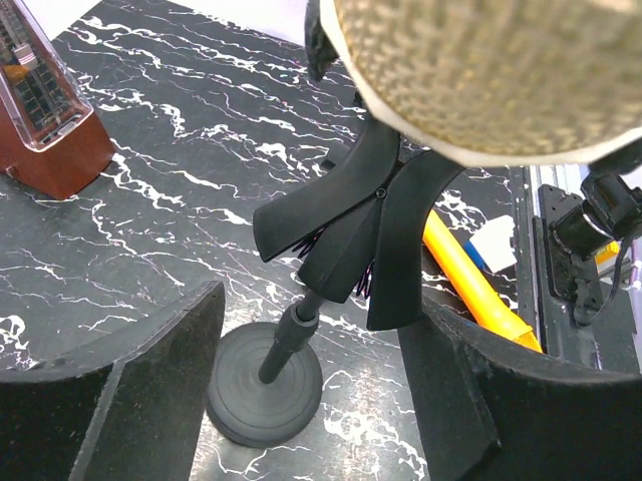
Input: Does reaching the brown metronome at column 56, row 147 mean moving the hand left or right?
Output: Left.
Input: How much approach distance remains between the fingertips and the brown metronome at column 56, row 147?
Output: 24 cm.
